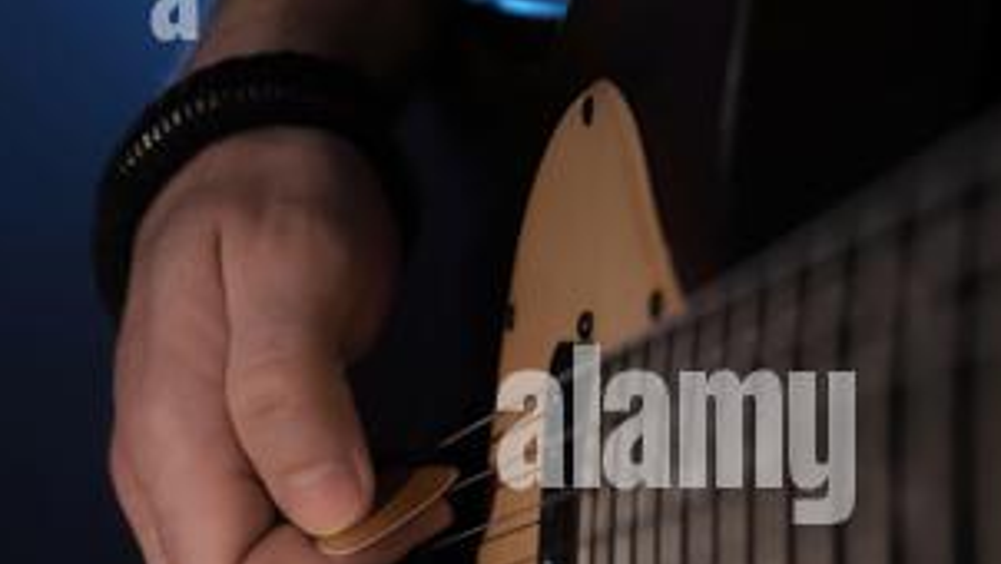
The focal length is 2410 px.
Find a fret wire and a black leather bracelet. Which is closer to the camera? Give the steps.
Fret wire: pixel (647, 545), depth ≈ 36.9 cm
Black leather bracelet: pixel (227, 117), depth ≈ 48.5 cm
Depths: 36.9 < 48.5
Answer: fret wire
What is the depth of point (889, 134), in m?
0.390
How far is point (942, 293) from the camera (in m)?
0.305
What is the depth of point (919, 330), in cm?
30.9
